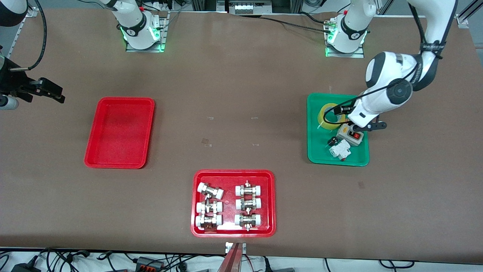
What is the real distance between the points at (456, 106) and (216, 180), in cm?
117.5
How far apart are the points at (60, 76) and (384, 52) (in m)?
1.41
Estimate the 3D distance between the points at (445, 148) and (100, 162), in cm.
153.3
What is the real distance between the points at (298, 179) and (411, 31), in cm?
102.9
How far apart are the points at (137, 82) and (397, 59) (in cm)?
108.6
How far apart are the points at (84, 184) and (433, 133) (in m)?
1.56
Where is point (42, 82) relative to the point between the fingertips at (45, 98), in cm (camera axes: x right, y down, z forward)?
6.6, -2.7, -9.5
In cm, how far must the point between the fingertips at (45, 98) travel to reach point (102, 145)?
42.9
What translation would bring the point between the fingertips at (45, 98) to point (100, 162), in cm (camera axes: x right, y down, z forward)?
-5.8, 22.3, 37.3
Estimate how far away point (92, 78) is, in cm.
121.8
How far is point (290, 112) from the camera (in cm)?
115.5
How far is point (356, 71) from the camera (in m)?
1.23
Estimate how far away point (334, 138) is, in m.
1.07
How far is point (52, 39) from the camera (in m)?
1.29
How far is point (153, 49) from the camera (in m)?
1.29
